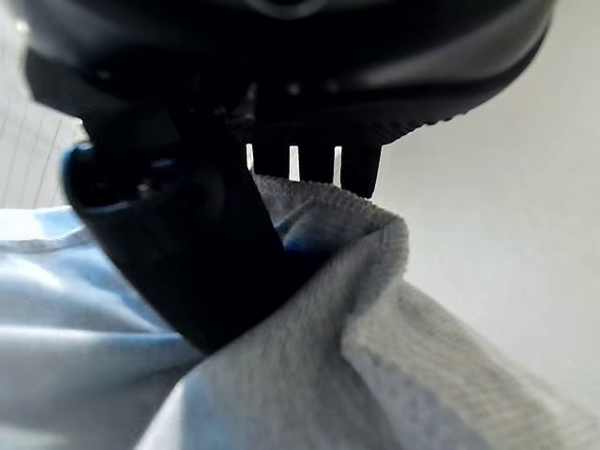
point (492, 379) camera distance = 7.5 cm
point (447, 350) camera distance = 8.5 cm
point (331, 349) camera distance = 7.8 cm
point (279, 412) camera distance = 7.3 cm
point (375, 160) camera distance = 11.5 cm
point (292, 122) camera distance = 6.2 cm
